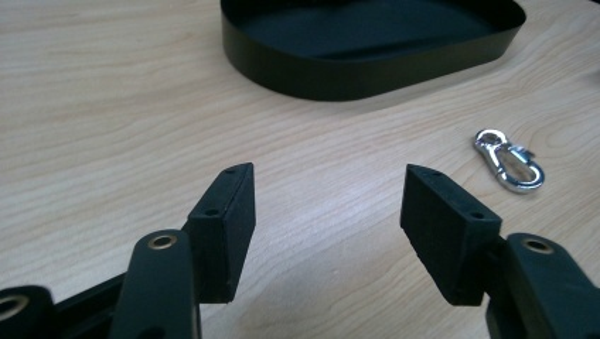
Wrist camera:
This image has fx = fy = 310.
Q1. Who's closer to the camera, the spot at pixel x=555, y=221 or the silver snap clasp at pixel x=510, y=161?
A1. the spot at pixel x=555, y=221

